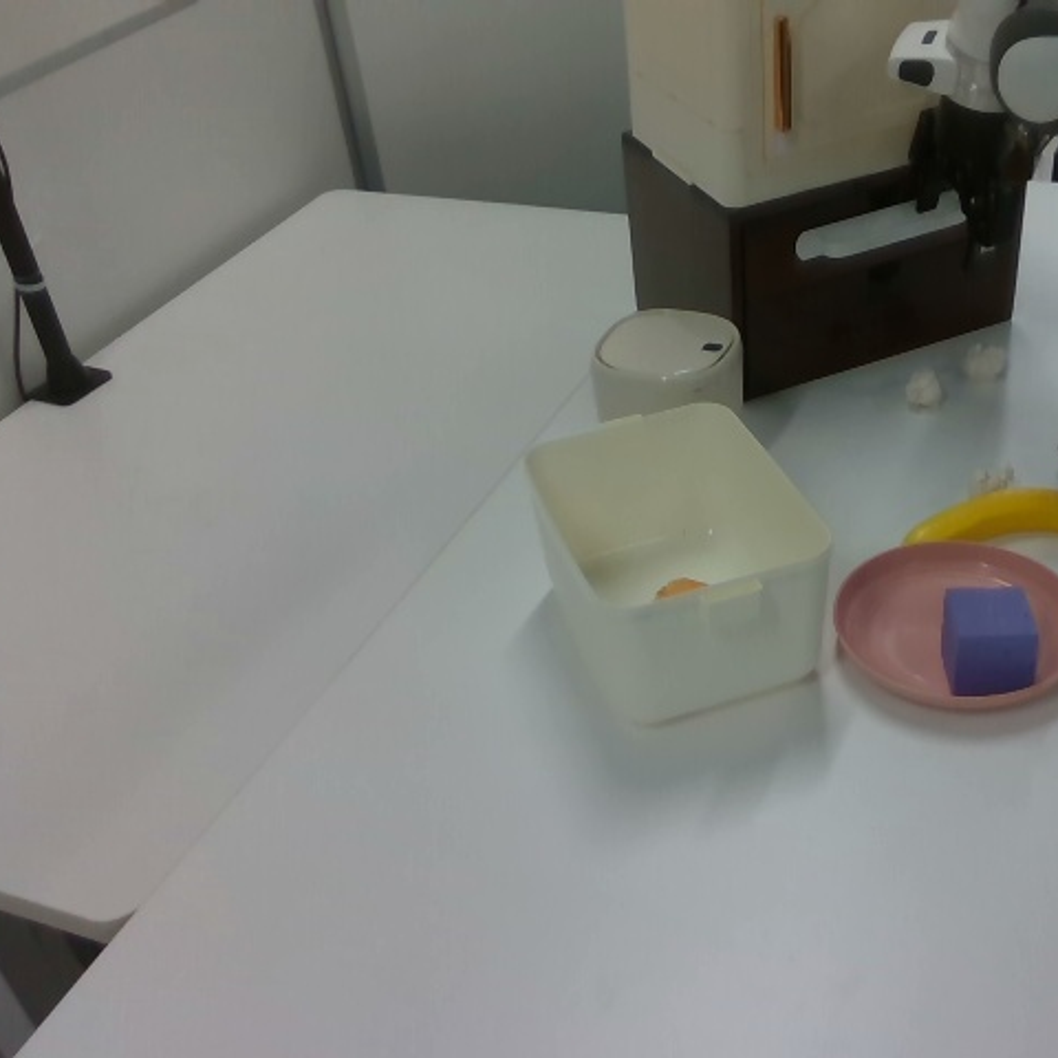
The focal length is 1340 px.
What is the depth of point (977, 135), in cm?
119.2
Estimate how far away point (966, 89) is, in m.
1.158
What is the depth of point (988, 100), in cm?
115.7
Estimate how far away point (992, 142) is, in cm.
119.9
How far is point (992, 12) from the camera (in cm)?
109.7
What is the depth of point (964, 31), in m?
1.131
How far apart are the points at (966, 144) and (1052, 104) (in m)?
0.187
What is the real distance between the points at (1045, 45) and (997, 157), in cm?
21.8
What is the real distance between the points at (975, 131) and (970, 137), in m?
0.008
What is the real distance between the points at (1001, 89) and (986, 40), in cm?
10.2
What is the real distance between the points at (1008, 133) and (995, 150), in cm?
1.9
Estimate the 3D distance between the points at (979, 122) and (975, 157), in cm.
3.7
